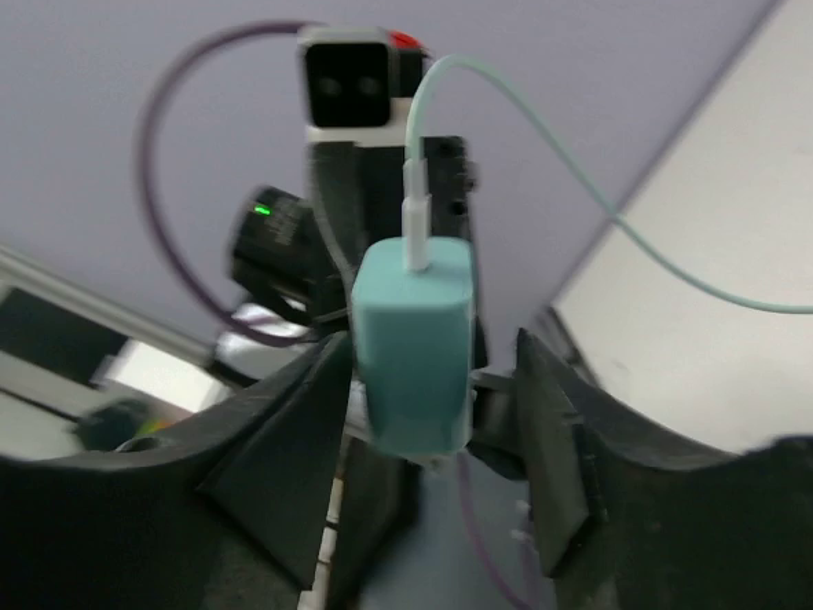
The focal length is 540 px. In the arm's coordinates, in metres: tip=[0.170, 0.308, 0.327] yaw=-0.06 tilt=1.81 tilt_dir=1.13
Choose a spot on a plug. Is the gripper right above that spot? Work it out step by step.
Plug: at (413, 349)
Where the gripper would land: right of the picture
Offset right in the picture ≈ 0.012 m (as if seen from straight overhead; perspective puts the point's pixel left of the landing spot)
Offset up in the picture ≈ -0.026 m
Picture right, in the arm's axes = (cos(yaw), sin(yaw)) = (cos(-0.06), sin(-0.06)) = (0.998, -0.060)
Picture up, in the arm's axes = (-sin(yaw), cos(yaw)) = (0.060, 0.998)
Move = offset right × picture right + offset up × picture up = 0.012 × (0.998, -0.060) + (-0.026) × (0.060, 0.998) = (0.010, -0.027) m
Goal = tip + move = (0.170, 0.308) + (0.010, -0.027) = (0.180, 0.281) m
Distance to move = √(0.010² + (-0.027)²) = 0.029 m
Lined up (within 0.02 m)? 0.029 ≥ 0.02, so no
